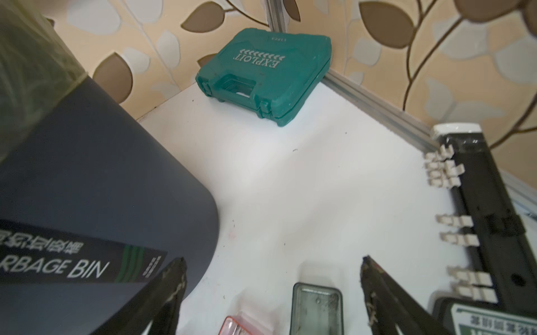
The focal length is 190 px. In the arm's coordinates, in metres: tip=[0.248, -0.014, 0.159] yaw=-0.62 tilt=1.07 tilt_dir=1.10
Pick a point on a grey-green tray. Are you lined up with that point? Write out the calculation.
Grey-green tray: at (317, 307)
Going straight down, the gripper lands at: (307, 286)
Error right in the picture ≈ 0.008 m
Error up in the picture ≈ -0.018 m
Picture right, in the arm's axes = (cos(yaw), sin(yaw)) = (cos(-0.62), sin(-0.62)) = (0.814, -0.581)
Picture up, in the arm's axes = (-sin(yaw), cos(yaw)) = (0.581, 0.814)
Move = error right × picture right + error up × picture up = 0.008 × (0.814, -0.581) + (-0.018) × (0.581, 0.814) = (-0.004, -0.019) m
Goal = tip + move = (0.248, -0.014) + (-0.004, -0.019) = (0.244, -0.033) m
Distance to move = √((-0.004)² + (-0.019)²) = 0.019 m
Lined up (within 0.02 m)? 0.019 < 0.02, so yes
